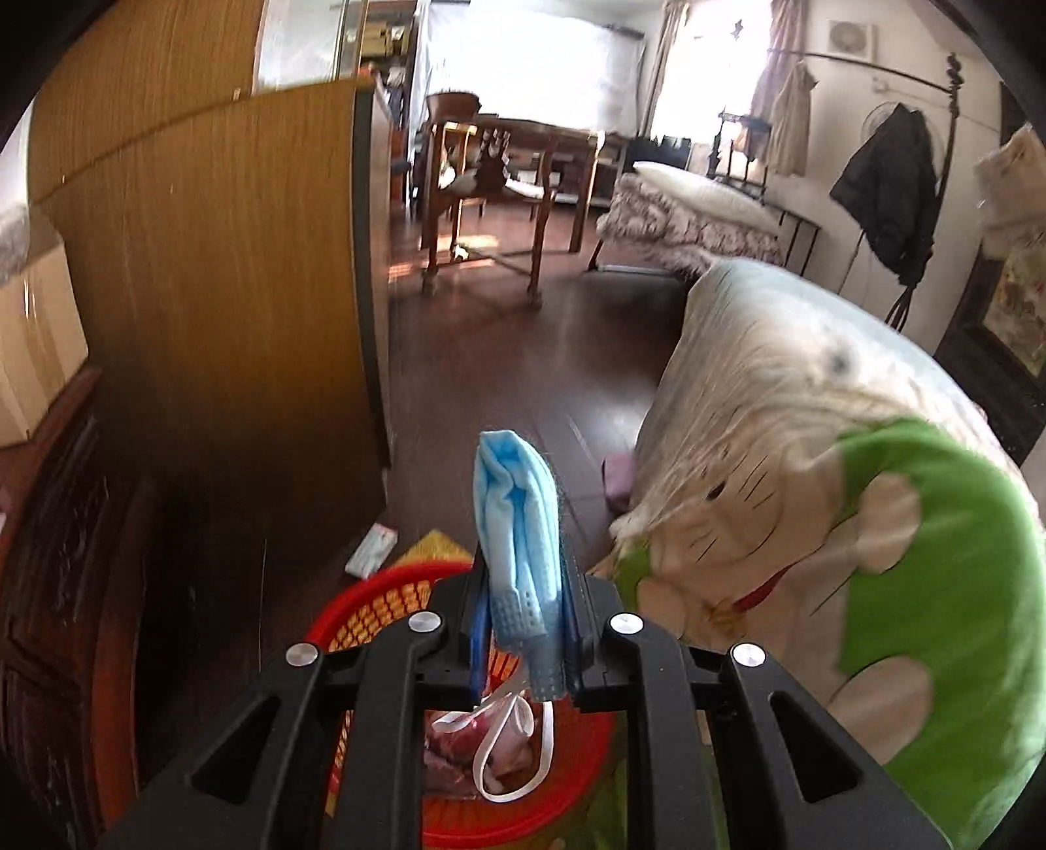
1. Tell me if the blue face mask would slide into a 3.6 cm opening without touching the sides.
Yes
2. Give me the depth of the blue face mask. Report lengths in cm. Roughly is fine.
Roughly 11 cm
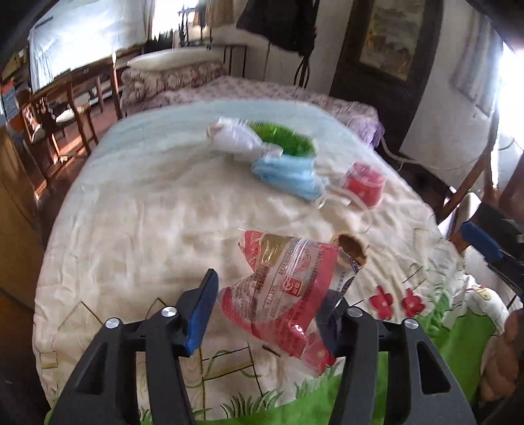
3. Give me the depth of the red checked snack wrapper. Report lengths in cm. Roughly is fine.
Roughly 9 cm
